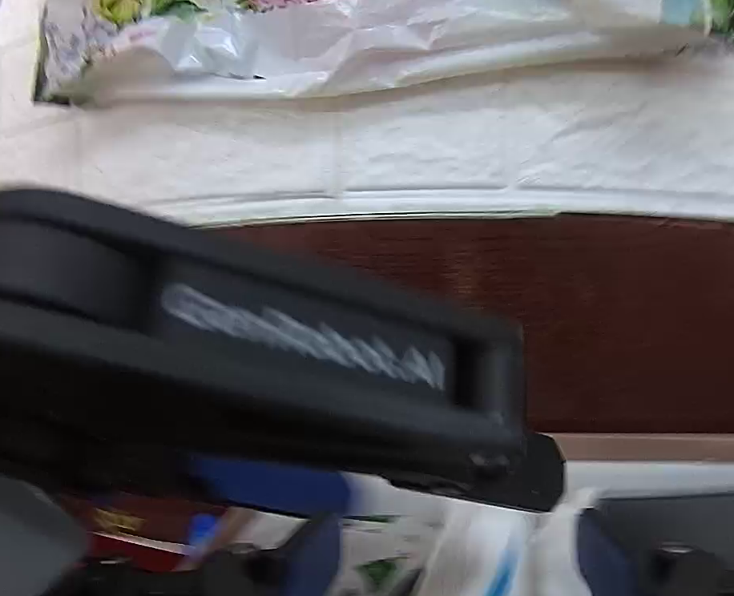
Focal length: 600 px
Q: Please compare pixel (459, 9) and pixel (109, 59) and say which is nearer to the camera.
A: pixel (459, 9)
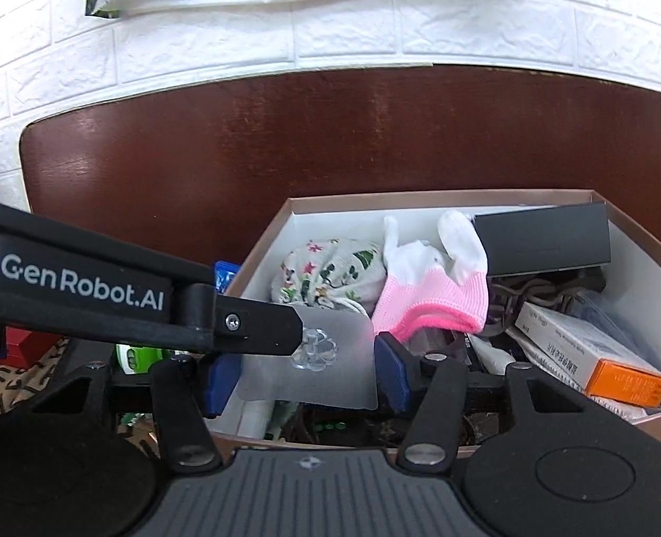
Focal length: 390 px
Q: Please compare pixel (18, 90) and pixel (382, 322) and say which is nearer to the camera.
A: pixel (382, 322)
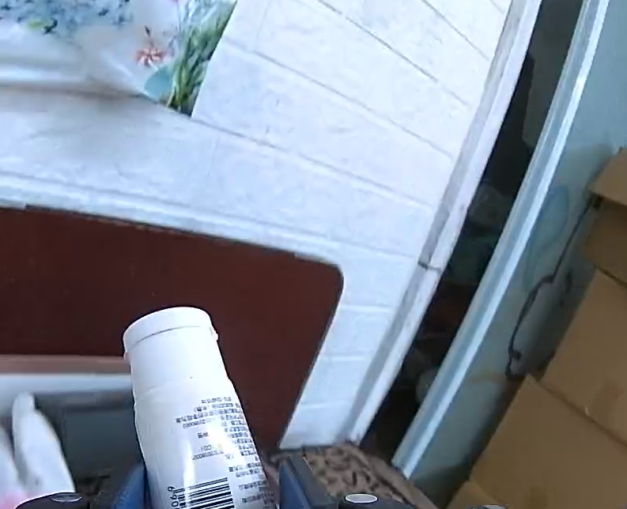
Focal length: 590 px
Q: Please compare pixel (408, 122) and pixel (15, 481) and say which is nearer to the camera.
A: pixel (15, 481)
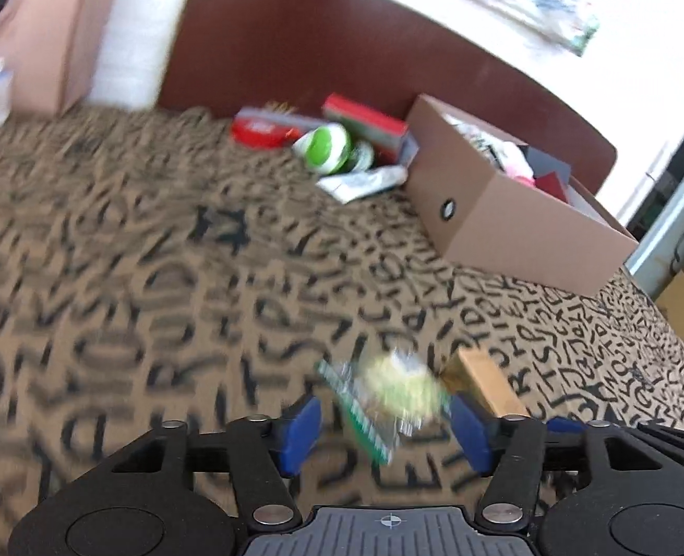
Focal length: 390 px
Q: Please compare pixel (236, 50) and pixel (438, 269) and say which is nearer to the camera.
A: pixel (438, 269)
